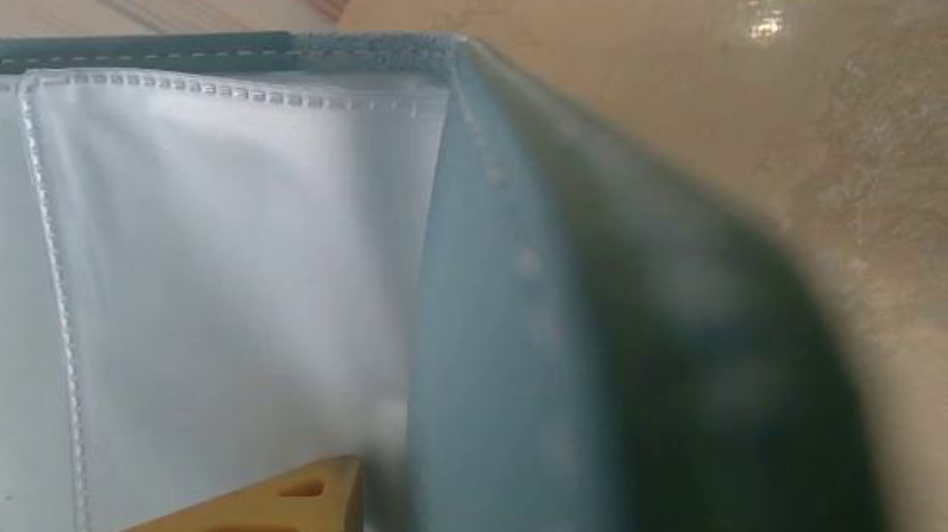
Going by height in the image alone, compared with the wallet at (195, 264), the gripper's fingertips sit lower.
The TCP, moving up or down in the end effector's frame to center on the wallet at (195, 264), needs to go 3 cm up.
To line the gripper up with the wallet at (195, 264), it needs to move 3 cm to the left.
